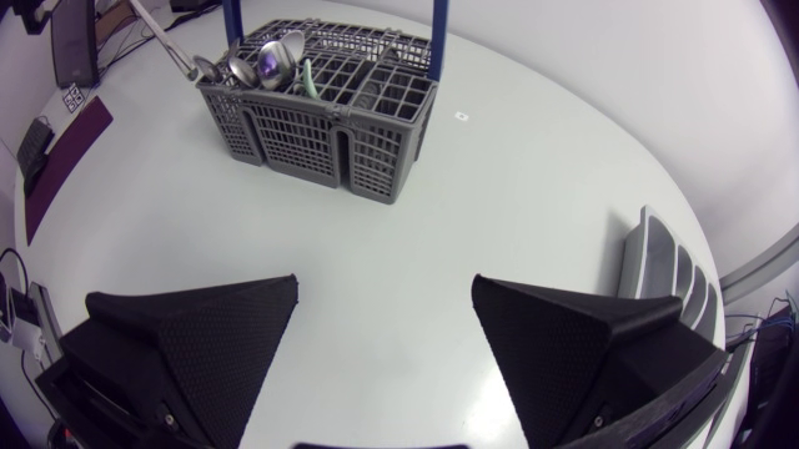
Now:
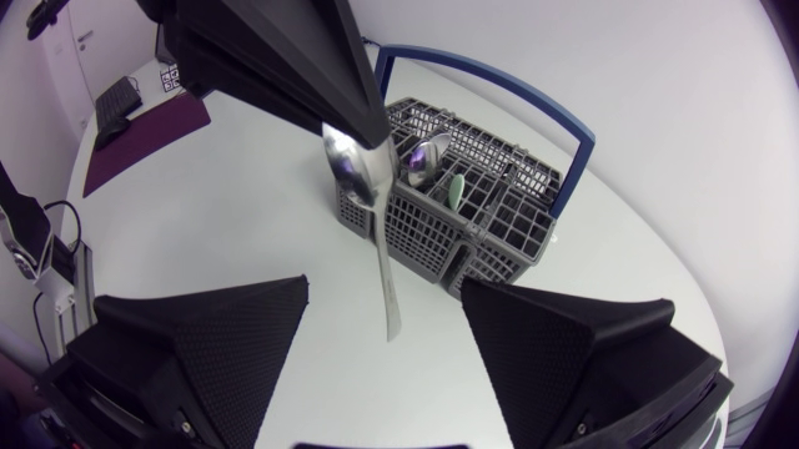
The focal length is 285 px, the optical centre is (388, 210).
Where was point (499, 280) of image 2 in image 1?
[391, 158]
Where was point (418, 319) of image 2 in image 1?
[328, 228]
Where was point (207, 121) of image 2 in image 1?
[110, 119]
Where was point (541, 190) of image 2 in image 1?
[416, 59]
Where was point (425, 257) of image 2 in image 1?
[314, 161]
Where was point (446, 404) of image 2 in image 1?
[382, 311]
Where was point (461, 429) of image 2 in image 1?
[407, 335]
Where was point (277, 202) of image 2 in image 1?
[178, 163]
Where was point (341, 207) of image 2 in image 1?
[230, 143]
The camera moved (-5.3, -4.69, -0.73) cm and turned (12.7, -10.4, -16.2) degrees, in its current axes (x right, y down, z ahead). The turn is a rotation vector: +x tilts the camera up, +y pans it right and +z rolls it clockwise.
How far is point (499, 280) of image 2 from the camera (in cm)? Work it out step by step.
In image 1: (391, 158)
Lens distortion: too large to triangulate
Estimated depth ≈ 24.3 cm
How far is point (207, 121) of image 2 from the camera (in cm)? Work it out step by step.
In image 1: (110, 119)
Lens distortion: too large to triangulate
Estimated depth ≈ 48.4 cm
